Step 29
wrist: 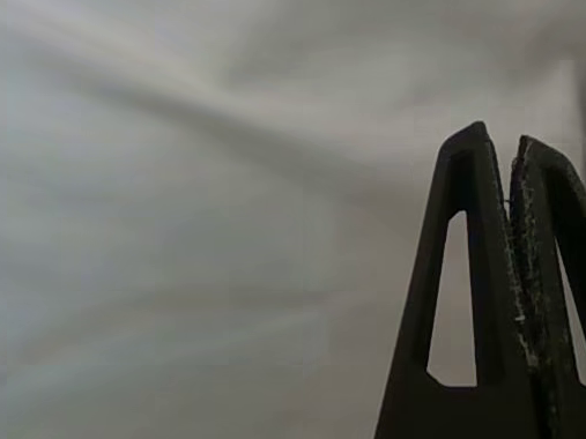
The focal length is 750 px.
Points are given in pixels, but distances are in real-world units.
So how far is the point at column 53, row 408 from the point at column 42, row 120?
77 millimetres.
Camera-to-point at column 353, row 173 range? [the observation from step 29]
183 millimetres.
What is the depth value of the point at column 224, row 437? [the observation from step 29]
211 millimetres.
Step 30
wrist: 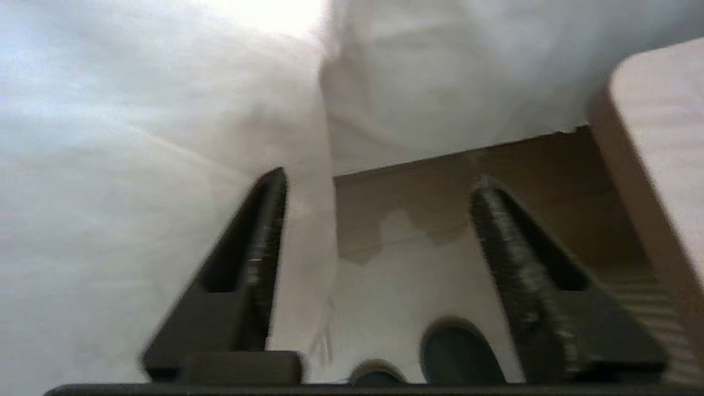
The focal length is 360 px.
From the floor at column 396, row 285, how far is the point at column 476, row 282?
143 millimetres.
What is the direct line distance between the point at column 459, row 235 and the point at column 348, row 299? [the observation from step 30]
233 millimetres.
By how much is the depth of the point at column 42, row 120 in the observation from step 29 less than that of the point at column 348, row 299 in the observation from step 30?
461 millimetres.
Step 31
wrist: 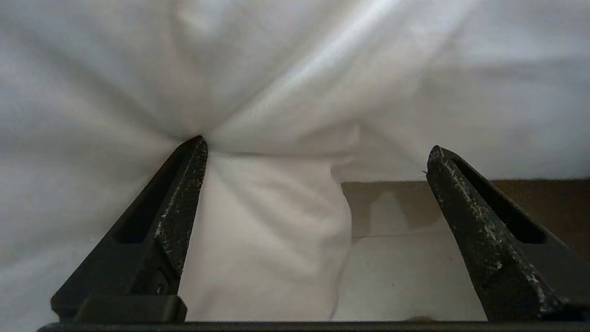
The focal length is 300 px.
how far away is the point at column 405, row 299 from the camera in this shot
563 millimetres.
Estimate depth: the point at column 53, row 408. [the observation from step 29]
215 millimetres.
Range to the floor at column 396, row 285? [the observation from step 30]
649 millimetres.
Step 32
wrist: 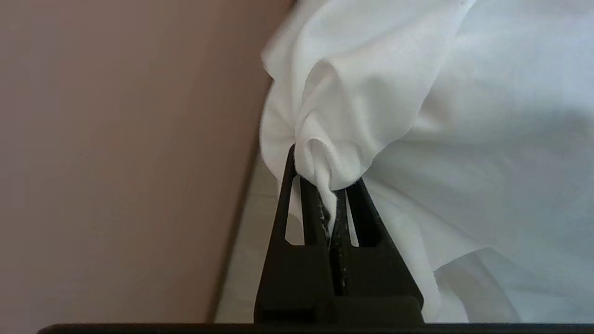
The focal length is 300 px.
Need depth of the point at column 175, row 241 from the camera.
935 millimetres.
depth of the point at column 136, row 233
831 millimetres.
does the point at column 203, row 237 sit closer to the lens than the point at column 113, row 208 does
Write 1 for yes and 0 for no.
0
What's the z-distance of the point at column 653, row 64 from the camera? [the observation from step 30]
150 millimetres.
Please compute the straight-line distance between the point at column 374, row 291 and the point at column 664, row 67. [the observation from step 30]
555 millimetres.
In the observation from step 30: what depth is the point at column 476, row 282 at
641 millimetres.
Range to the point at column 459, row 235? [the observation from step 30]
654 millimetres.
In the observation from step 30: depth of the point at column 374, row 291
649 millimetres.
